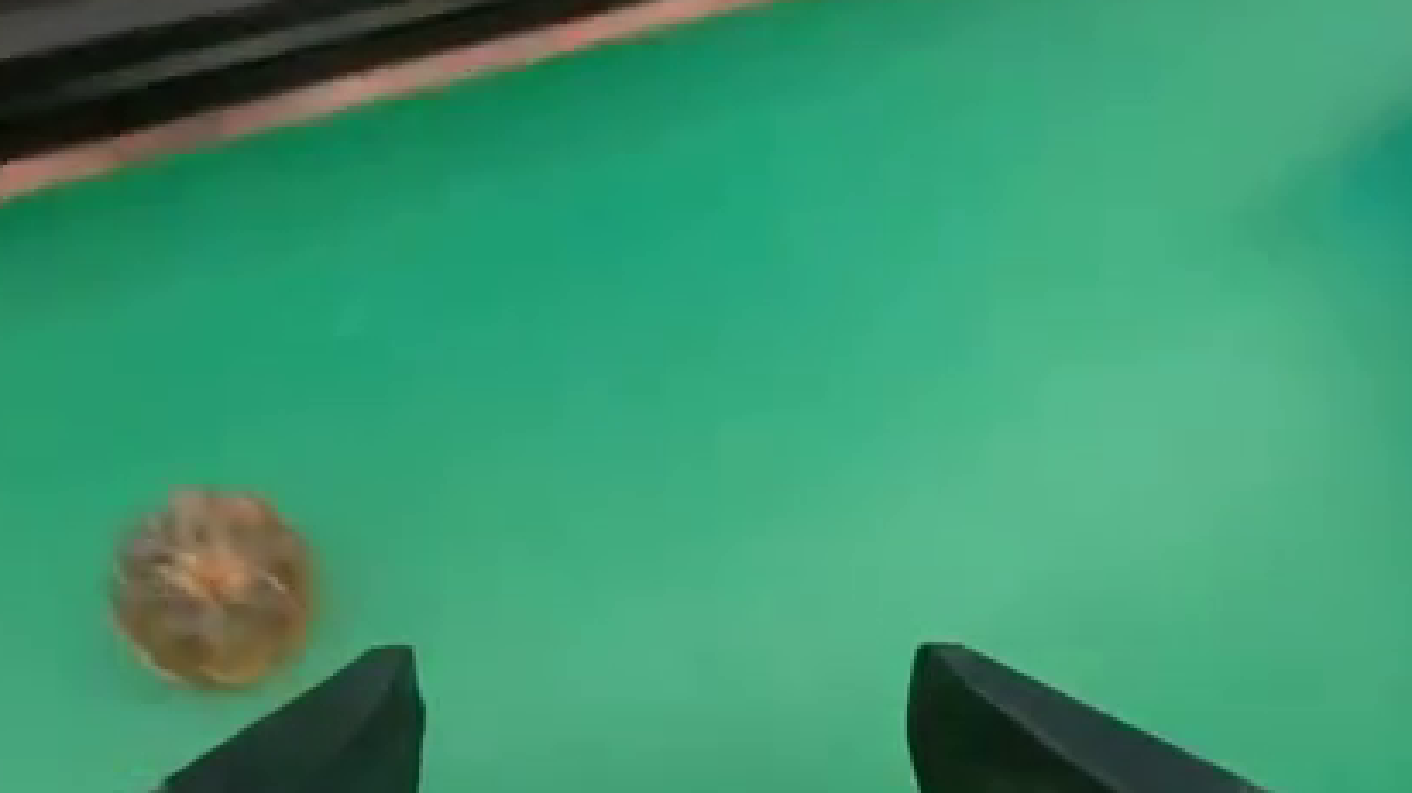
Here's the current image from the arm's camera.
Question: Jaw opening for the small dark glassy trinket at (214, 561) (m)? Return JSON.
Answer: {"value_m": 0.025}

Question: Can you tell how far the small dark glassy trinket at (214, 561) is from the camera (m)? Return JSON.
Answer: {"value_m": 0.143}

